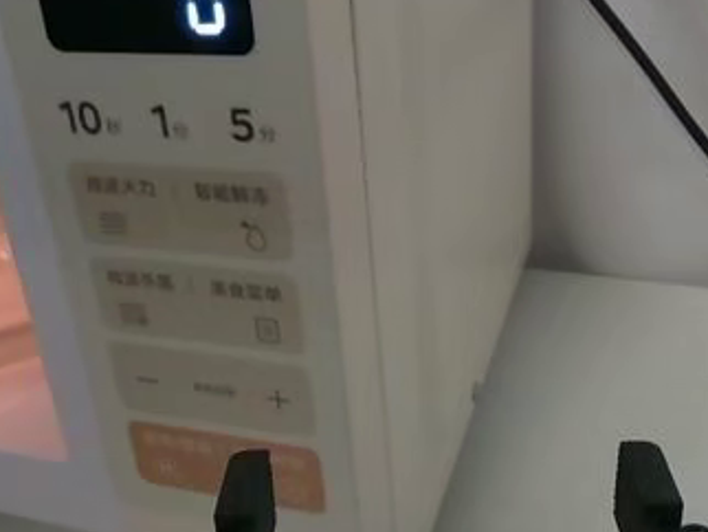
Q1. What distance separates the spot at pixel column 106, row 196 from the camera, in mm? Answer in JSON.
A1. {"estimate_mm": 219}

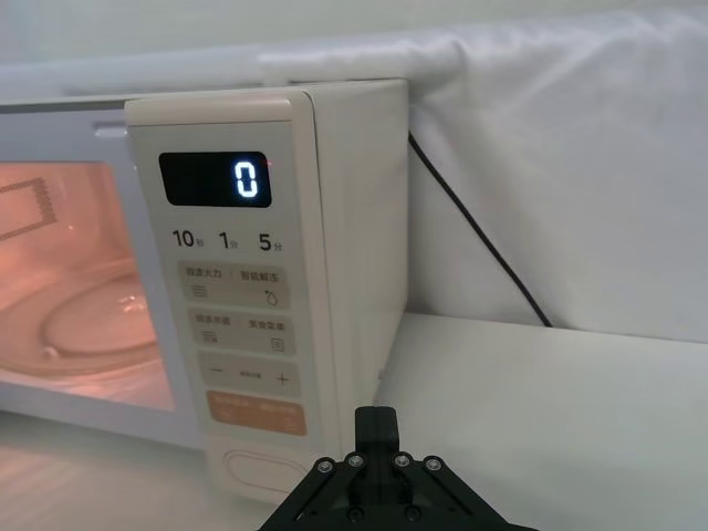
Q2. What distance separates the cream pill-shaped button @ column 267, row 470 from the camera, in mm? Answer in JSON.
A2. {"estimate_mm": 261}

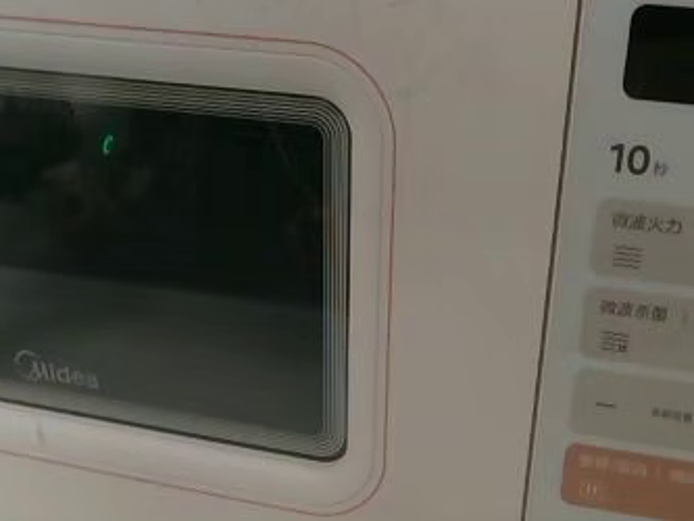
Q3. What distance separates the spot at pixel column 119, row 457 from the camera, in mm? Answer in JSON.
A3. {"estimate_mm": 319}

